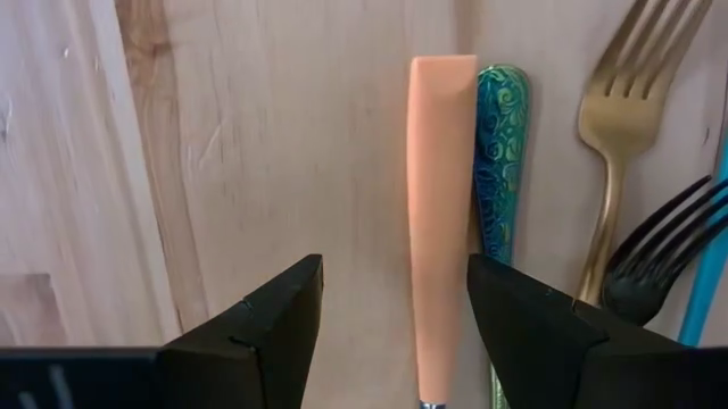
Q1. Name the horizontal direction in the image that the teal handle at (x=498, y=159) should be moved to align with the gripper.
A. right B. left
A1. B

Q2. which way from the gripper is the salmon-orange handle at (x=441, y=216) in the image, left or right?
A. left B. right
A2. B

